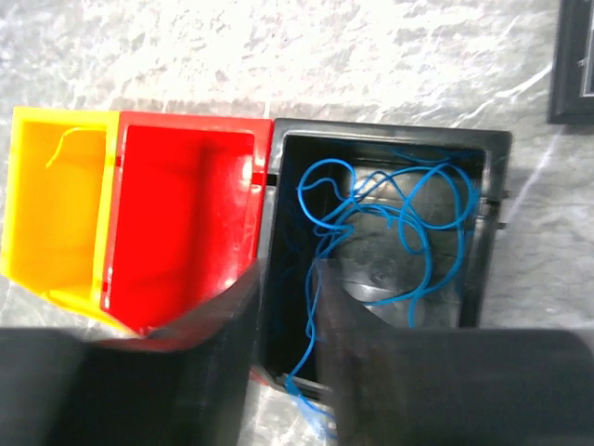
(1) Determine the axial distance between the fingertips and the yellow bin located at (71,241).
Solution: 4.9 inches
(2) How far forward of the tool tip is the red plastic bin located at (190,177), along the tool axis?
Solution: 5.7 inches
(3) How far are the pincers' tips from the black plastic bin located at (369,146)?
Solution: 3.4 inches
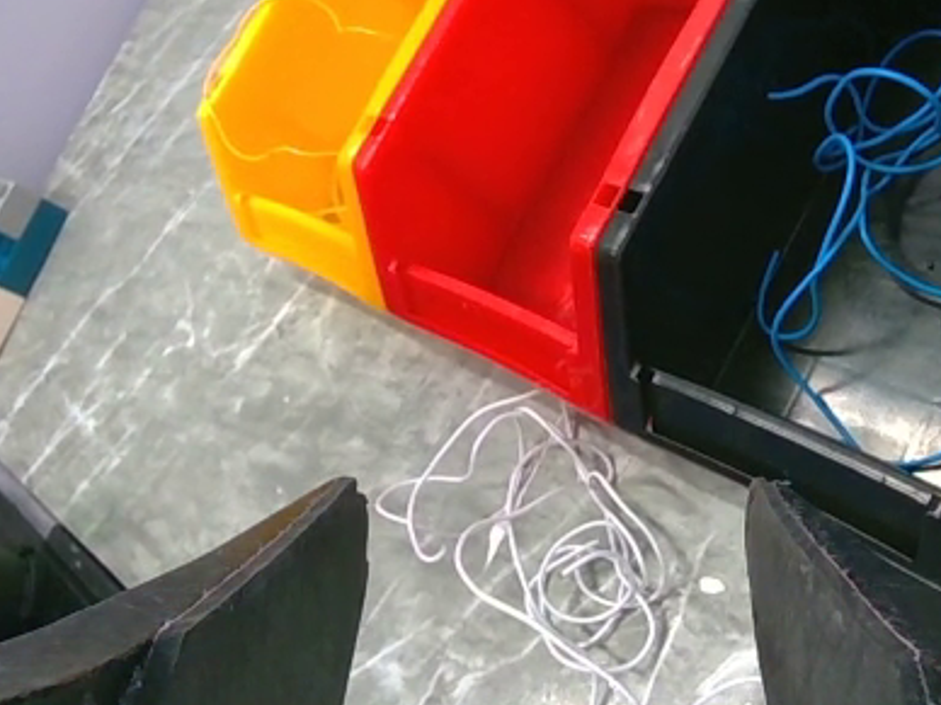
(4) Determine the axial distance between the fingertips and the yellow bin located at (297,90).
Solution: 11.6 inches
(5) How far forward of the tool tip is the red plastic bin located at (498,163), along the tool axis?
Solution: 9.0 inches
